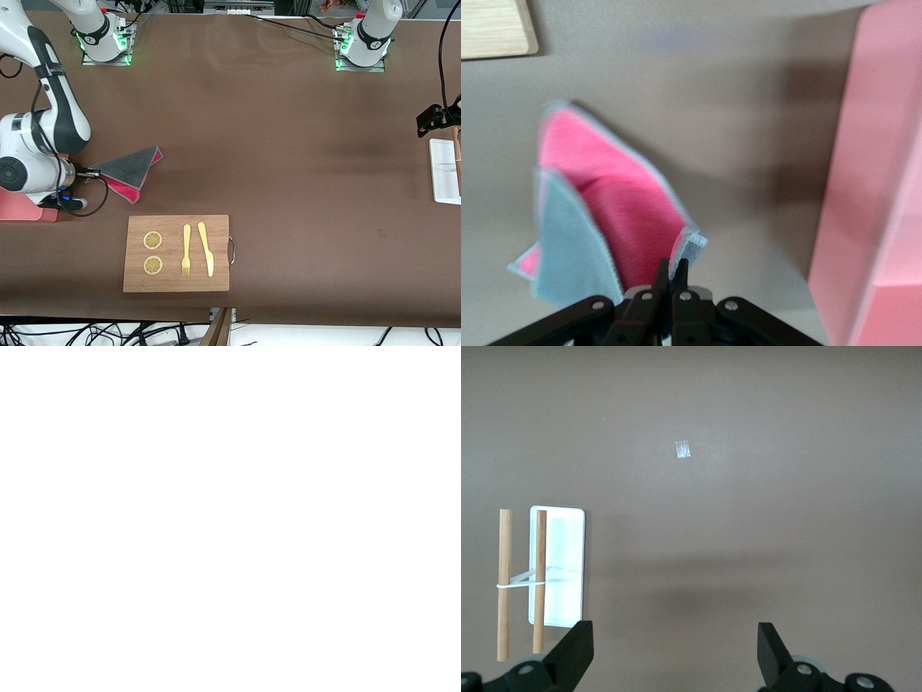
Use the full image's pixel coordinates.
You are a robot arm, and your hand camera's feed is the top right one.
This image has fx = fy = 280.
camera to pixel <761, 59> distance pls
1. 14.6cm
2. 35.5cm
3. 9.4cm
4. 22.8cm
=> 4
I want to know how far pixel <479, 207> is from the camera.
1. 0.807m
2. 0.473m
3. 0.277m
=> 3
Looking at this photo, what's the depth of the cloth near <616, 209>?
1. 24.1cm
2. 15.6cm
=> 1
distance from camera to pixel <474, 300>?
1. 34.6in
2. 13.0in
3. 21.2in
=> 2
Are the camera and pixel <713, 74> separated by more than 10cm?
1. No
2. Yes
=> 2
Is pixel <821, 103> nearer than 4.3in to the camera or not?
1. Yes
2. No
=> 2
